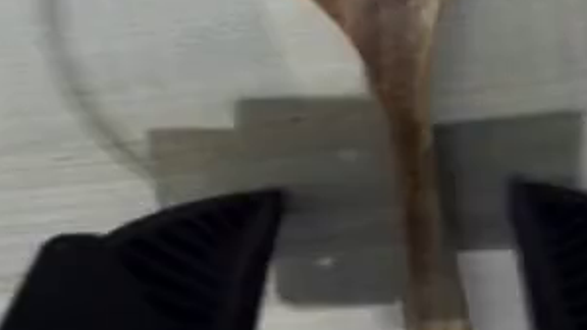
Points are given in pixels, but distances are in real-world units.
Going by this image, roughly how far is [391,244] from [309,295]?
1.21 inches

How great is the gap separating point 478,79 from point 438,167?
2.8 cm

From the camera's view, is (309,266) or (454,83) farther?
(309,266)

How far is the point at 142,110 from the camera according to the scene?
20.0cm

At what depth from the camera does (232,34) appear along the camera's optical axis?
0.618ft

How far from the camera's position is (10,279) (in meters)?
0.227

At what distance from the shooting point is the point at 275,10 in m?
0.185

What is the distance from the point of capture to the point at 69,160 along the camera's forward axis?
8.18 inches

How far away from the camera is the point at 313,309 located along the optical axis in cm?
22.5

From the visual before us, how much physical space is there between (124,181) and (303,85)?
0.058 meters

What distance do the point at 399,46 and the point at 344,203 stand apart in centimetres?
5.1

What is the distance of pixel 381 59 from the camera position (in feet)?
0.607

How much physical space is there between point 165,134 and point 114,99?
1.6 centimetres

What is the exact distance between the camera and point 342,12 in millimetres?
179

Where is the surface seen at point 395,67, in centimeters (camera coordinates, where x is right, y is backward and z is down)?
(2.7, -18.5, -2.5)

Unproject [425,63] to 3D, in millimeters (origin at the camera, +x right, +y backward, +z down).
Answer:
(34, -185, -27)

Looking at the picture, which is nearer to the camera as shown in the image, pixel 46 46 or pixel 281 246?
pixel 46 46

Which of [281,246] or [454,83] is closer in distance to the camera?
[454,83]

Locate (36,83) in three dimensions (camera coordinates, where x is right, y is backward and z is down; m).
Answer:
(-0.067, -0.199, -0.022)

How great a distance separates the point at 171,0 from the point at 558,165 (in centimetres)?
11.5

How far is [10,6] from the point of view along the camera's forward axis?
19.0cm
